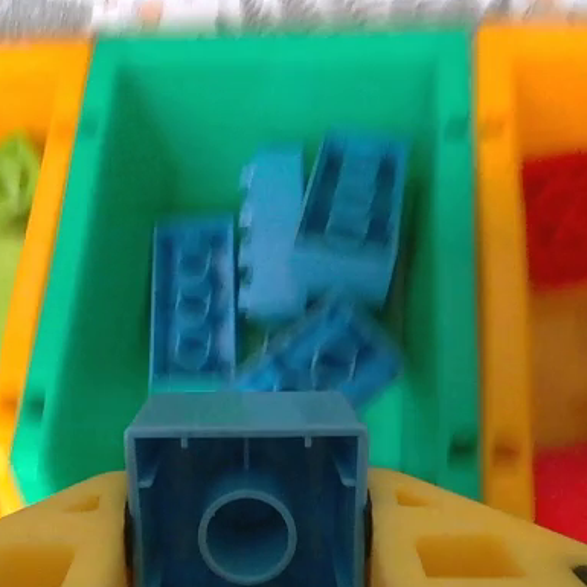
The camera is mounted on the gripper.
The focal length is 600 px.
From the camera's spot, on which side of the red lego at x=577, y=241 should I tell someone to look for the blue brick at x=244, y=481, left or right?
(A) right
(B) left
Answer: (B)
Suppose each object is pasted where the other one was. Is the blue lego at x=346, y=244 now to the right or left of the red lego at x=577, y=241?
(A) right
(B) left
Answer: (A)
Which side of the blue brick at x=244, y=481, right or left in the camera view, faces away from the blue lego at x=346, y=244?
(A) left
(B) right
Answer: (A)
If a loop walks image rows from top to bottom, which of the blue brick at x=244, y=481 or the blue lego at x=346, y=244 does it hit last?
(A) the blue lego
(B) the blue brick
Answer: (B)
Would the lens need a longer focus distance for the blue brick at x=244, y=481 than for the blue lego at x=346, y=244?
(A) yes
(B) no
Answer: (B)
